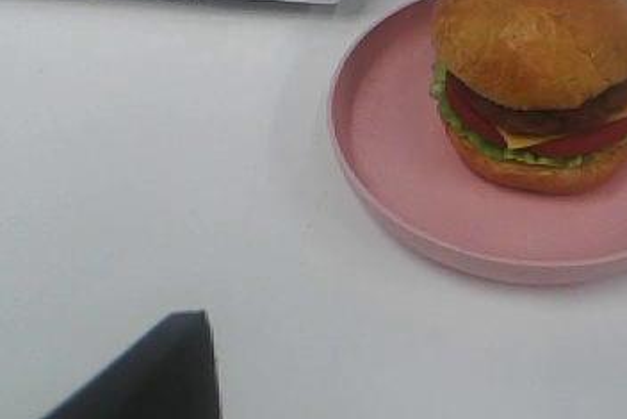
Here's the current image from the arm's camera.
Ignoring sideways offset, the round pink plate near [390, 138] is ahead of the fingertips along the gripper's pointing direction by 33.9cm.
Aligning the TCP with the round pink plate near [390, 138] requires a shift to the left.
